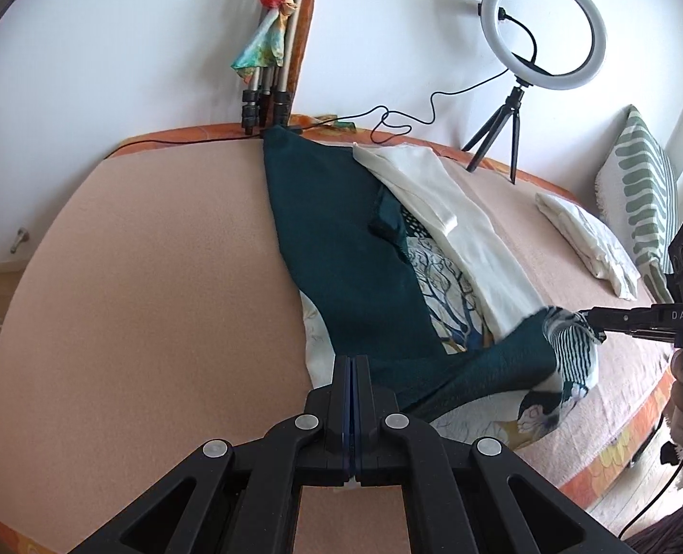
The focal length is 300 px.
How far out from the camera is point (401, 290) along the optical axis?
23.6 cm

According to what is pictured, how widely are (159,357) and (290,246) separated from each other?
0.469 ft

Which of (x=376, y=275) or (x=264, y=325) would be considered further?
(x=376, y=275)

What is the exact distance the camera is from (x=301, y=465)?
0.062m

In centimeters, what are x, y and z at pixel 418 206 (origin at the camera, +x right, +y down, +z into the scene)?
(8.5, -7.8, 31.2)

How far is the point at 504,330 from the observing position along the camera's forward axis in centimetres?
22.2

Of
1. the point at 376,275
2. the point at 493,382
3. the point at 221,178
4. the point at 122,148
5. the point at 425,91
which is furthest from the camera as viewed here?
the point at 425,91

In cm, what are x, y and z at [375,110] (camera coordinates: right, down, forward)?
(6.2, -32.0, 49.9)

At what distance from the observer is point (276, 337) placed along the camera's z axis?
0.653 ft

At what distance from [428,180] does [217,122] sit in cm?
38.7

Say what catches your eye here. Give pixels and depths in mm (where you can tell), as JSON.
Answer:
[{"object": "pink blanket", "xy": [165, 304], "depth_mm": 199}, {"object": "green-striped pillow", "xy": [643, 189]}, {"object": "tripod", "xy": [495, 132], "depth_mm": 448}, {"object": "folded white cloth", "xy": [591, 242], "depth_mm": 351}]

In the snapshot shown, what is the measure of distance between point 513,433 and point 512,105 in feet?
1.813

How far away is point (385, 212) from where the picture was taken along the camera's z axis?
0.945ft

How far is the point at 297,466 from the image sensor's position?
0.062 metres

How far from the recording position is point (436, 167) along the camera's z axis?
430 millimetres

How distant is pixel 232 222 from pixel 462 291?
230 mm

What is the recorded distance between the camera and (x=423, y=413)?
5.06 inches

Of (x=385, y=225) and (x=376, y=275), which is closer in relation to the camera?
(x=376, y=275)
